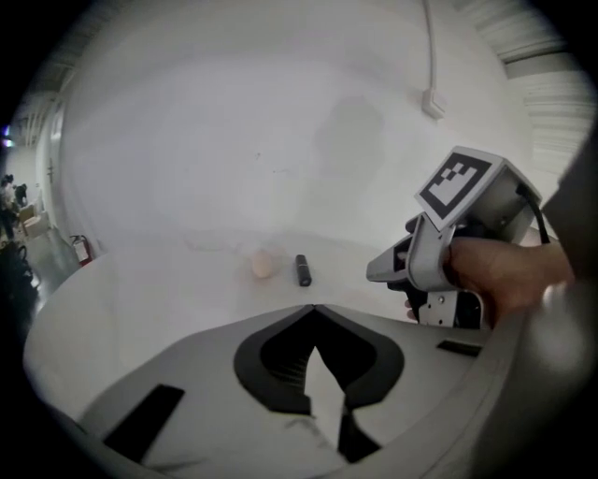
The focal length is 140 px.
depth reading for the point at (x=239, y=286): 198 mm
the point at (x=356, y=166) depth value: 381 mm
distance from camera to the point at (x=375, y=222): 447 mm
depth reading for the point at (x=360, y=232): 456 mm
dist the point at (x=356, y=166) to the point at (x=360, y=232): 213 mm
